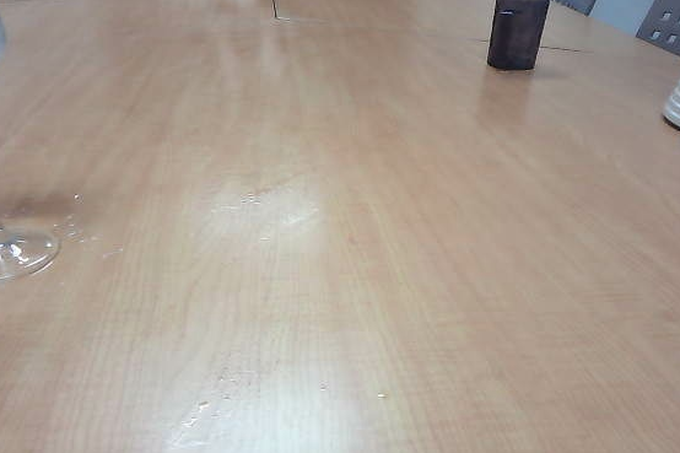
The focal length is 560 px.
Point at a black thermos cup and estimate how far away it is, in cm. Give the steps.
Pixel: (519, 14)
Endpoints: (493, 28), (540, 35)
Apparent size = √((540 - 493)² + (35 - 28)²) = 48 px
Actual size ≈ 7.1 cm
Depth = focal length × actual size / apparent size = 560 × 7.1 / 48 = 82.8 cm
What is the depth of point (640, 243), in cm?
44.0
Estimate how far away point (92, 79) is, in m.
0.759
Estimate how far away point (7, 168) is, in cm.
51.4
